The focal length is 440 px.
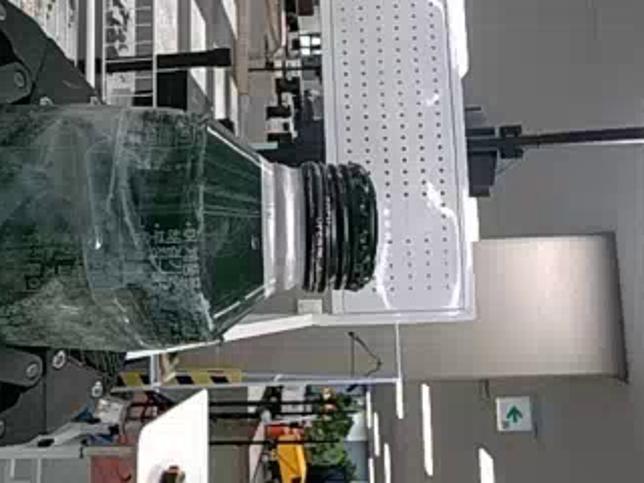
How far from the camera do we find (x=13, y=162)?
0.090 meters

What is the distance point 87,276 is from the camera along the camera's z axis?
8.8 cm

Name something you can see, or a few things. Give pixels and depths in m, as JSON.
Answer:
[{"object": "dark green bottle", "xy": [63, 216], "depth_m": 0.087}]

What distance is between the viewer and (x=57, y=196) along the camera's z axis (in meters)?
0.088

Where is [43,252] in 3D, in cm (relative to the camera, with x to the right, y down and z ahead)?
(-5.8, 0.2, 8.7)

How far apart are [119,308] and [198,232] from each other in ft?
0.079

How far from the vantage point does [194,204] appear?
89 mm

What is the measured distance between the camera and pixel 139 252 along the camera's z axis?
0.289ft

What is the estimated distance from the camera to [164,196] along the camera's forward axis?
0.089m

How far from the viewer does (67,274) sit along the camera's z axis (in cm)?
8.7

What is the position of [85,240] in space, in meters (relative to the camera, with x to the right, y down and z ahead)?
(-0.049, 0.000, 0.087)

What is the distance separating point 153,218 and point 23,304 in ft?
0.113

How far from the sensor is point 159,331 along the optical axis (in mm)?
95
